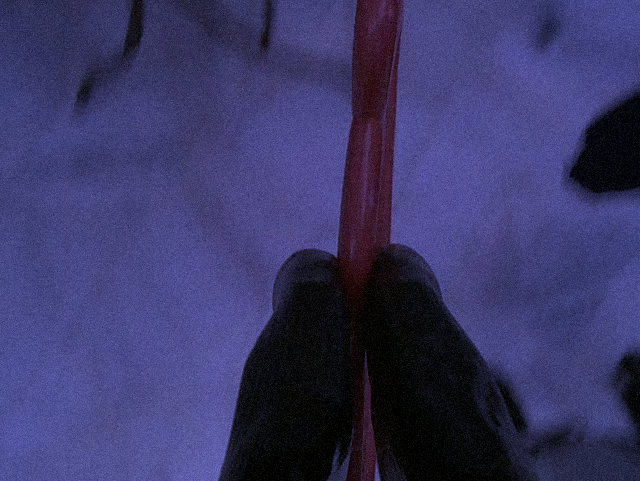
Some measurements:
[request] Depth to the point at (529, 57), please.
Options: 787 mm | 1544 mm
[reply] 787 mm
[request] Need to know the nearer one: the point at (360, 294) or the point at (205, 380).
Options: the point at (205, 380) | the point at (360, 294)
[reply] the point at (360, 294)
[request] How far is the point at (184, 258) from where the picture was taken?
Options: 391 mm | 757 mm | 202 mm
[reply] 757 mm
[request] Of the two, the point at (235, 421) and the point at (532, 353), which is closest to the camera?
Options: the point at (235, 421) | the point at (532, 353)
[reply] the point at (235, 421)
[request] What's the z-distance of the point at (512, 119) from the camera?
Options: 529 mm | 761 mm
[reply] 761 mm
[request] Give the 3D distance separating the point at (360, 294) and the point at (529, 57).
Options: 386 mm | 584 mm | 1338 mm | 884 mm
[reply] 884 mm
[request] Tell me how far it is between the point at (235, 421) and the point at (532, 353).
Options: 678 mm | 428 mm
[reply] 678 mm
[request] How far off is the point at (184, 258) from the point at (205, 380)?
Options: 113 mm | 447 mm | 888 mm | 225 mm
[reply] 225 mm
